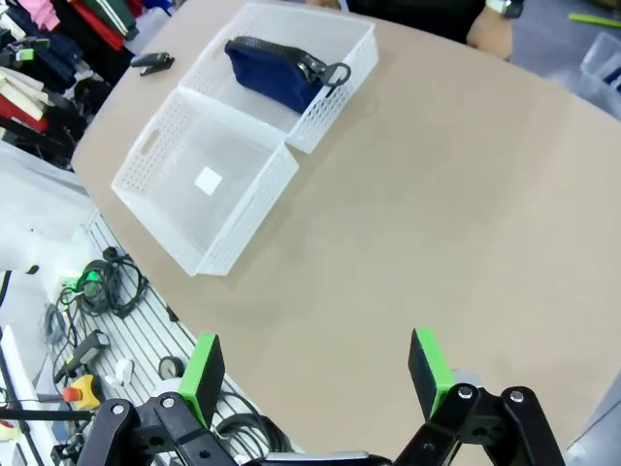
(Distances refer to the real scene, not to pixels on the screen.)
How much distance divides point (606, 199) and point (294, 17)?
0.544m

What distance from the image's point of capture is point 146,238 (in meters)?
0.591

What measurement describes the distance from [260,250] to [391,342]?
0.217 metres

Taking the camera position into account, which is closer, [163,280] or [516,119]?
[516,119]

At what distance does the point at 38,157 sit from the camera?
192.1 cm

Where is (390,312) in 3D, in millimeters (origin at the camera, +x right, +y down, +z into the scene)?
(92, 84, 397)

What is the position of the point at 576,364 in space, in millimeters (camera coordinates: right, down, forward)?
(294, 138, 293)

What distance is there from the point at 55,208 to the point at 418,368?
2.156 meters

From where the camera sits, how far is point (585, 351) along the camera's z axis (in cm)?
29.2

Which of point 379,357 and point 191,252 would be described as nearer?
point 379,357

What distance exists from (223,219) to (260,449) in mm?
392

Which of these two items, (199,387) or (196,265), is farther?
(196,265)

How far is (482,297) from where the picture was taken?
0.359 meters

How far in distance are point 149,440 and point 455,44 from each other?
579 mm

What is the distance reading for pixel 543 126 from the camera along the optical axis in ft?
1.217

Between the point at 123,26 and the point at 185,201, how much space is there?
1.575 meters

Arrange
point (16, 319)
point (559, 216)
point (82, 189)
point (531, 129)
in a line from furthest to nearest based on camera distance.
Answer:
point (82, 189) → point (16, 319) → point (531, 129) → point (559, 216)

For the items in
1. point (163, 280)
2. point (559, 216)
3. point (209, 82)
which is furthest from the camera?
point (209, 82)

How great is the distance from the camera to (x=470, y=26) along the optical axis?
20.68 inches

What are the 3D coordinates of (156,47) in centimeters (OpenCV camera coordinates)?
(-41.5, -51.8, 78.7)

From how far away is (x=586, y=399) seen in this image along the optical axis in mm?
275

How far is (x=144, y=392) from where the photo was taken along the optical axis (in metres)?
0.677

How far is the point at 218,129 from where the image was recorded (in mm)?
581
